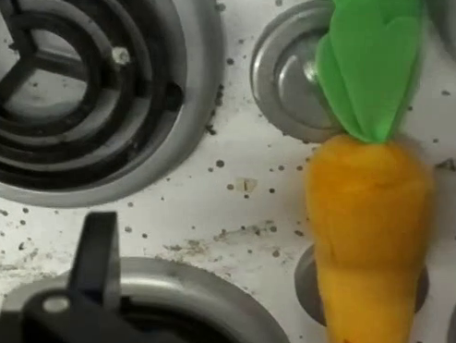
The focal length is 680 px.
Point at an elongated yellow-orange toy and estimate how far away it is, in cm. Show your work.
Position in the image: (370, 183)
Edges: (316, 259), (424, 259)
Size in the image = 424 - 316 = 108 px
Actual size: about 3.9 cm
Depth = focal length * actual size / size in the image = 680 * 3.9 / 108 = 24.6 cm
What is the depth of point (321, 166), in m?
0.250
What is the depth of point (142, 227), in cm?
29.4
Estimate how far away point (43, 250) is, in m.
0.310
